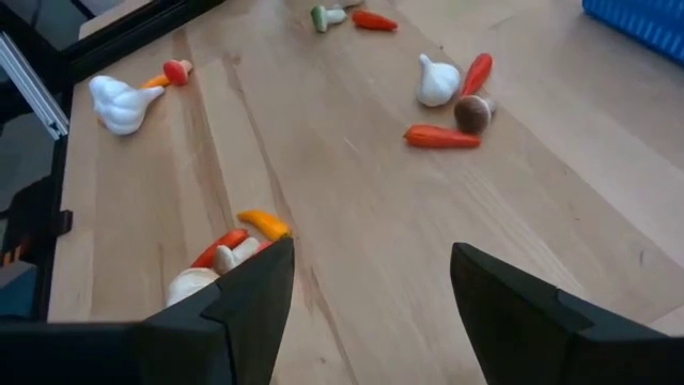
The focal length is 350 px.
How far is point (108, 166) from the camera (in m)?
0.379
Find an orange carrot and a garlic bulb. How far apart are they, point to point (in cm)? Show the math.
Orange carrot: pixel (425, 135), depth ≈ 26.3 cm
Garlic bulb: pixel (120, 101), depth ≈ 36.5 cm
Difference across the image ≈ 30.4 cm
Depth difference = 36.5 − 26.3 = 10.2 cm
Distance = √(difference across the image² + depth difference²) = √(30.4² + 10.2²) = 32.1 cm
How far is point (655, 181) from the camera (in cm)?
21.1
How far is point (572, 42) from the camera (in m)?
0.281
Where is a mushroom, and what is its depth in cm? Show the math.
Position in the image: (229, 258)
Opposite edges: (213, 263), (257, 241)
Size in the image = √((257 − 213)² + (263 − 241)²) = 49 px
True size ≈ 3.4 cm
Depth = focal length × true size / size in the image = 350 × 3.4 / 49 = 24.3 cm
